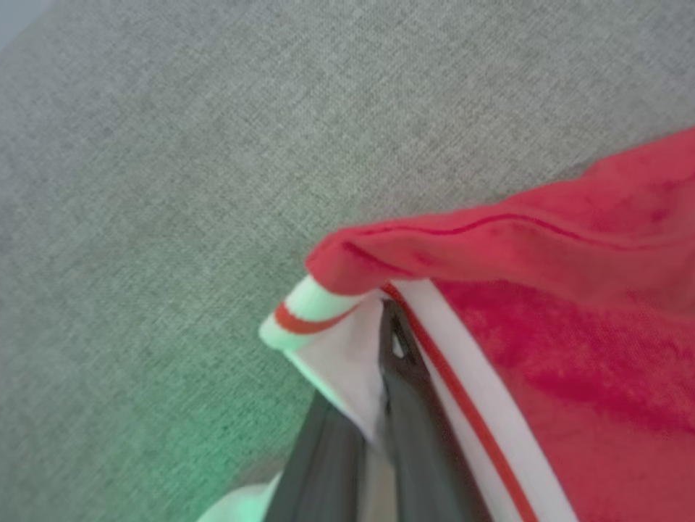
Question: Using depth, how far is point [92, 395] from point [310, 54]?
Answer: 0.132 meters.

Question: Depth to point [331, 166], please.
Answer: 0.114 meters.

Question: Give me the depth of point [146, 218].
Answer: 0.122 meters.

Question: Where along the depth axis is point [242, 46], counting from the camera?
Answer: 0.124 meters.

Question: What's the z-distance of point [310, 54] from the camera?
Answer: 0.120 meters.

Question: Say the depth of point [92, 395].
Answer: 0.118 meters.

